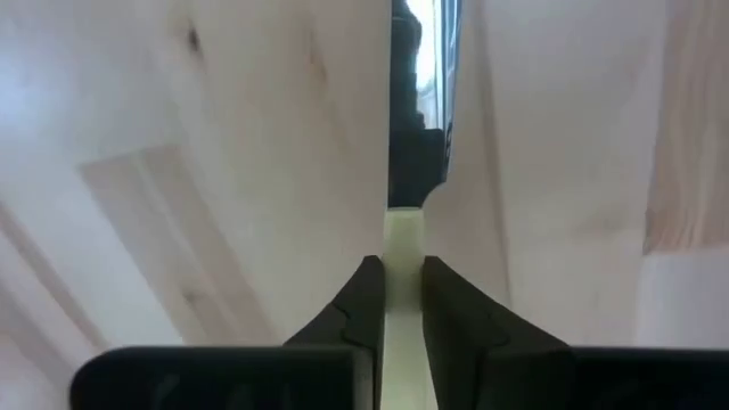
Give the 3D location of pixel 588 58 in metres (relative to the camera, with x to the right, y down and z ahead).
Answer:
(0.057, -0.038, 0.096)

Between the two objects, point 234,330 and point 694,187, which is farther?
point 234,330

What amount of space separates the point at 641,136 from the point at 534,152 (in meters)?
0.03

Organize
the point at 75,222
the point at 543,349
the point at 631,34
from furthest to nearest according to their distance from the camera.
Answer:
the point at 75,222 → the point at 631,34 → the point at 543,349

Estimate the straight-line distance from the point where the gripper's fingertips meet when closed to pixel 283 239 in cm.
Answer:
4.3

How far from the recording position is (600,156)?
0.11 m

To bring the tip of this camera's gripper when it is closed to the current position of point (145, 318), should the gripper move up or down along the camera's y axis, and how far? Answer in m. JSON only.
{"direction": "down", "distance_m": 0.026}

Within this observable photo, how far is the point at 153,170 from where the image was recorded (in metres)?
0.12

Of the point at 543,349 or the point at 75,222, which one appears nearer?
the point at 543,349

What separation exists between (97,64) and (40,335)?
0.12 metres

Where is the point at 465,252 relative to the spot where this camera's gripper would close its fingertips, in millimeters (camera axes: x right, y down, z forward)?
(22, -3, 15)

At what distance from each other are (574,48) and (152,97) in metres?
0.12

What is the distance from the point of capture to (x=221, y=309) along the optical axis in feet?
0.47

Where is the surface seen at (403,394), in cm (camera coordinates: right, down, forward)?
(1.1, 5.5, 10.8)

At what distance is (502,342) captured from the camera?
0.199 feet

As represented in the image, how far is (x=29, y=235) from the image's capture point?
0.434ft

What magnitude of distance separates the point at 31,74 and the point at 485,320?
5.45 inches

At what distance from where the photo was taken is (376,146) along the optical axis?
110 millimetres

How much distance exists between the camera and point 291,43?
9.9 cm

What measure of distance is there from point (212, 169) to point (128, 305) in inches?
2.89

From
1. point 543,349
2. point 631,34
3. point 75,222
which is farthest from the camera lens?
point 75,222

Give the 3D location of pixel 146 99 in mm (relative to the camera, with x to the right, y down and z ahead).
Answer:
(-65, -31, 108)

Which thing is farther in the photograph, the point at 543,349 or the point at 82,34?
the point at 82,34

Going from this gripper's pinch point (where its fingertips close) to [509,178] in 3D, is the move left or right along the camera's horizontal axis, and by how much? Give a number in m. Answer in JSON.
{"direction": "right", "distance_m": 0.032}

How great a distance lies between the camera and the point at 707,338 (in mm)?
133

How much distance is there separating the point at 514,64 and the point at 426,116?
2.6 cm

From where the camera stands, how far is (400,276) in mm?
98
